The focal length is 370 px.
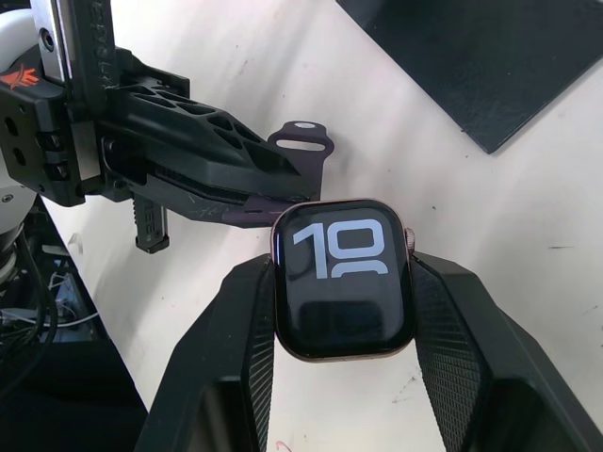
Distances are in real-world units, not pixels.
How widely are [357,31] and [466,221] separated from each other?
12.4 centimetres

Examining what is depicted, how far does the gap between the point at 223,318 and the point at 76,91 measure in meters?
0.101

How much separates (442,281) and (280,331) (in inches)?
1.60

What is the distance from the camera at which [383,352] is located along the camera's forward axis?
3.52 inches

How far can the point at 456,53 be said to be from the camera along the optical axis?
0.157 metres

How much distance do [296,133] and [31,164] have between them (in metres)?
0.112

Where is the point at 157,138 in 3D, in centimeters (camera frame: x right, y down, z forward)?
(-4.8, -2.8, 11.8)

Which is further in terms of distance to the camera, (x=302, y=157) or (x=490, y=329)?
(x=302, y=157)

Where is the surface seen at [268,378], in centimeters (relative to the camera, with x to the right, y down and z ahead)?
(-0.8, 3.2, 7.8)

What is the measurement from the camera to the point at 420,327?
0.090 metres

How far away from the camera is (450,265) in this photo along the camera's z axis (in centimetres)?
8.9

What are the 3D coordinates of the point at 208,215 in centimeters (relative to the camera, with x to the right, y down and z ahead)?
(-3.2, -0.4, 12.2)

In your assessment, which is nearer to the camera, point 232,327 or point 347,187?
point 232,327

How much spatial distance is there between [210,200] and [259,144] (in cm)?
2.7

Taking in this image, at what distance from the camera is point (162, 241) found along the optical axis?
196 mm

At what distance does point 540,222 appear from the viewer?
0.429 ft

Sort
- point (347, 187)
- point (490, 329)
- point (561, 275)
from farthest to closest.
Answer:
point (347, 187), point (561, 275), point (490, 329)

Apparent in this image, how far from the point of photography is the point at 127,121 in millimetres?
123

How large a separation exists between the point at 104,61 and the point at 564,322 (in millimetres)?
180

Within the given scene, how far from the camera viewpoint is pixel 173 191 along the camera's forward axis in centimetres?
12.4

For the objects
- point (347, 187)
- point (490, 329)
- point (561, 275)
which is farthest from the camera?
point (347, 187)

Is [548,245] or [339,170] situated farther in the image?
[339,170]

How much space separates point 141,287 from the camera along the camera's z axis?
11.46 inches
